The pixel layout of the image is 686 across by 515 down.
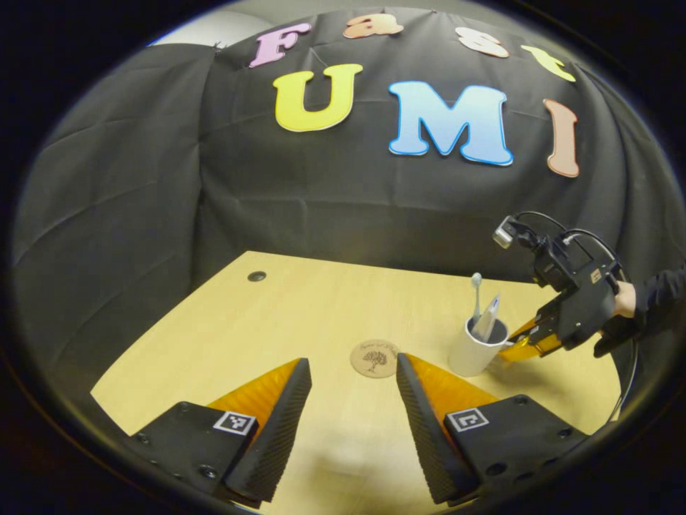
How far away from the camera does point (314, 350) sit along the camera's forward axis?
408 millimetres

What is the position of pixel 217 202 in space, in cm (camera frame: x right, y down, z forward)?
(-63.9, -31.6, 99.4)

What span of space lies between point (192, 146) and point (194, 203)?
0.347 meters

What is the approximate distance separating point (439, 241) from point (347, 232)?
14.59 inches

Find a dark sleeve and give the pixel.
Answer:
(651, 296)

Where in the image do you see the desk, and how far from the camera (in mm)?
[294, 315], 505 mm

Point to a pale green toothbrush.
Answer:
(476, 283)

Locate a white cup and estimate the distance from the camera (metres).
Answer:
(471,352), 0.299 metres

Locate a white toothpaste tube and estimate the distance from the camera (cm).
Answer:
[489, 319], 28.7 cm

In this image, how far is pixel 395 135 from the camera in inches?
27.18

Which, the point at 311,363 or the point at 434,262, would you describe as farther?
the point at 434,262

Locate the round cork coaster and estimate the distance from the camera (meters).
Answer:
[374, 357], 0.384 meters

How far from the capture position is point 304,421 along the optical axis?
0.845 feet

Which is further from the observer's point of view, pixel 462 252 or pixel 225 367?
pixel 462 252

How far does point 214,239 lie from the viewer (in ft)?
3.591

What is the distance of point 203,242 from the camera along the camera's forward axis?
104.0 cm

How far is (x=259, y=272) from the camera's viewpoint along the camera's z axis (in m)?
0.687

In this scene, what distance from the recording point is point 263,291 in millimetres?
590

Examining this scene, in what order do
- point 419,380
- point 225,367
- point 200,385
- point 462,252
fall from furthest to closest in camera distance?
1. point 462,252
2. point 225,367
3. point 200,385
4. point 419,380

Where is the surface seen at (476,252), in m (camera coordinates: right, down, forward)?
(0.522, -0.025, 0.773)

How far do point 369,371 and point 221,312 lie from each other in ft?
1.270

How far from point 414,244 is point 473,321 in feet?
1.819

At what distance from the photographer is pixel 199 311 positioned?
0.488 m
